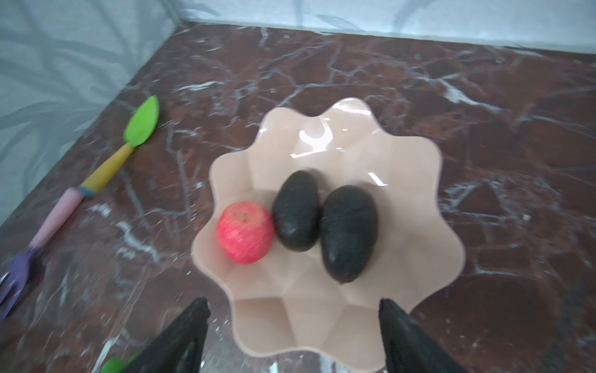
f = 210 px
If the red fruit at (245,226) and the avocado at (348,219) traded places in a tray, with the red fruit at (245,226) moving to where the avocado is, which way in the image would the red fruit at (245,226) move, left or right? right
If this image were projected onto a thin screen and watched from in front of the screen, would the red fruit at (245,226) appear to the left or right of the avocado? left
